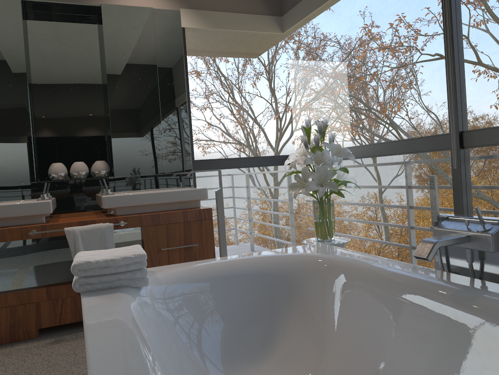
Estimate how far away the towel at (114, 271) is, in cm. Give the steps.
Opposite edges: (71, 270), (147, 263)
True size ≈ 34.0 cm
Apparent size = √((147 - 71)² + (270 - 263)²) = 76 px
Focal length ≈ 430 px
Depth = focal length · true size / apparent size = 430 · 34.0 / 76 = 192.4 cm
